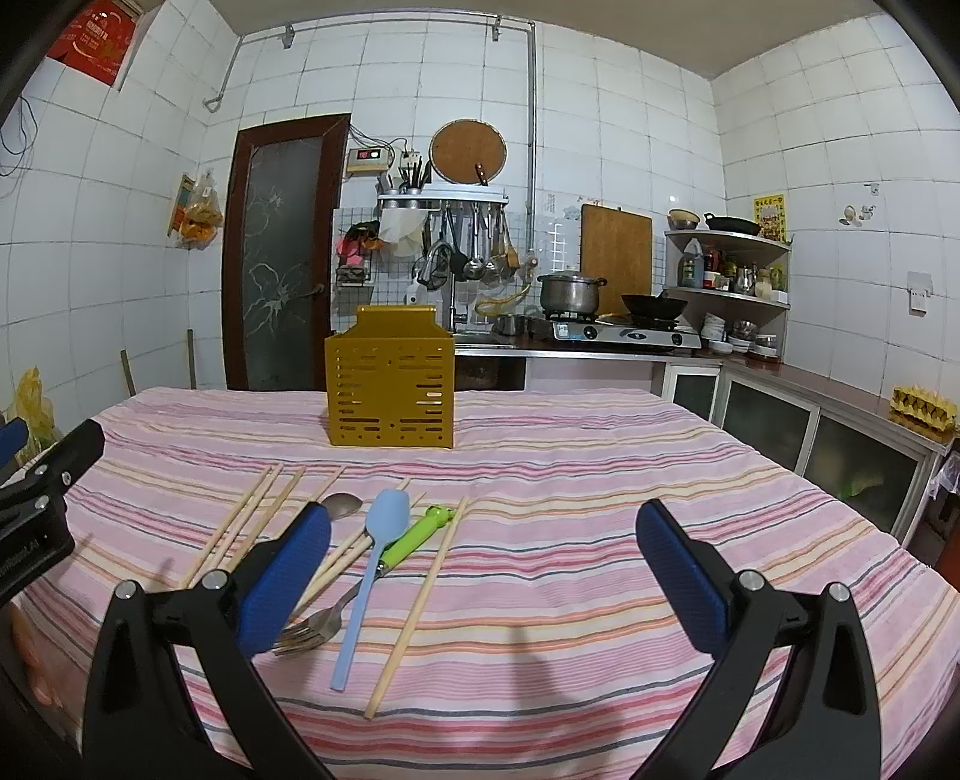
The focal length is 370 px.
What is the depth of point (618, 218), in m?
1.69
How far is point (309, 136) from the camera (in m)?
1.37
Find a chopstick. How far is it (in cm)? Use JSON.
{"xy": [398, 651], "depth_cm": 15.8}
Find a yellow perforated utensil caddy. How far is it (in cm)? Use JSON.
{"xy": [391, 366], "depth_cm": 40.9}
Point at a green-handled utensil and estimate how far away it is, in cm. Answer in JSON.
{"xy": [324, 624], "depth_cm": 16.7}
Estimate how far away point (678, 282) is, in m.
1.80
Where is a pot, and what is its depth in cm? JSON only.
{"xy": [564, 291], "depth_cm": 137.6}
